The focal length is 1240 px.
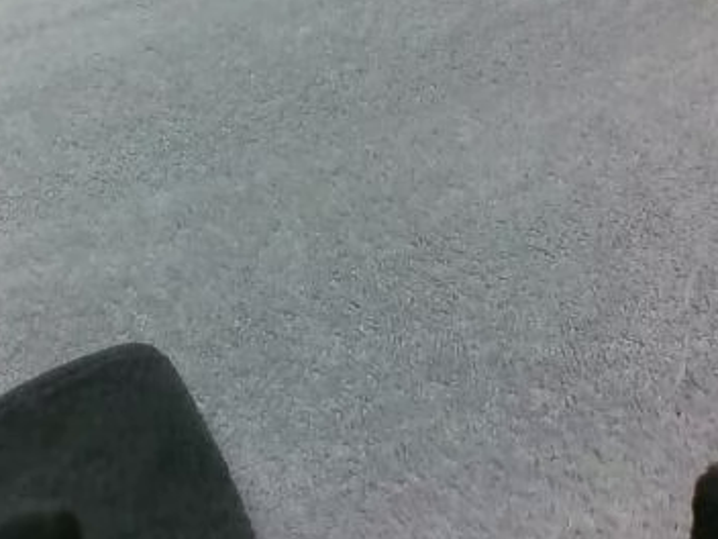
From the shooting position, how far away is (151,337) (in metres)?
0.374

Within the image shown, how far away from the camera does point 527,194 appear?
412 millimetres

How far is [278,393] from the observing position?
0.356m

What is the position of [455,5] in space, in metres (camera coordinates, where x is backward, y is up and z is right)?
(-0.491, 0.104, 0.038)

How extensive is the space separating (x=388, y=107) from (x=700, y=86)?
111 mm

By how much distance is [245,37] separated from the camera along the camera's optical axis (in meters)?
0.483

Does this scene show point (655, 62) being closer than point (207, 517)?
No

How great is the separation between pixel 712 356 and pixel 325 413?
110mm

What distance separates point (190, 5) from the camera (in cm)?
50.2

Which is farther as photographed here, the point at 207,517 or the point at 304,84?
the point at 304,84

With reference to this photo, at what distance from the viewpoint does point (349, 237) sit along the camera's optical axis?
0.401 meters

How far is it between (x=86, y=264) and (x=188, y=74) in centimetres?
10.3

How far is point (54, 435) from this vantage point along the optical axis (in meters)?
0.340

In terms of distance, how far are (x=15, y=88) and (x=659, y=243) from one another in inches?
9.49

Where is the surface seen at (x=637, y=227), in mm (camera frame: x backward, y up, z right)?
(-396, 13, 88)

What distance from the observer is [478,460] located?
0.335 metres

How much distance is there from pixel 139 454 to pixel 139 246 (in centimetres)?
9.0

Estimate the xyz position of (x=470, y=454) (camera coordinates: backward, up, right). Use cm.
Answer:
(-33.6, -5.0, 3.0)

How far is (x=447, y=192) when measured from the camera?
0.415 m

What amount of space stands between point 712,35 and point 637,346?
162 millimetres
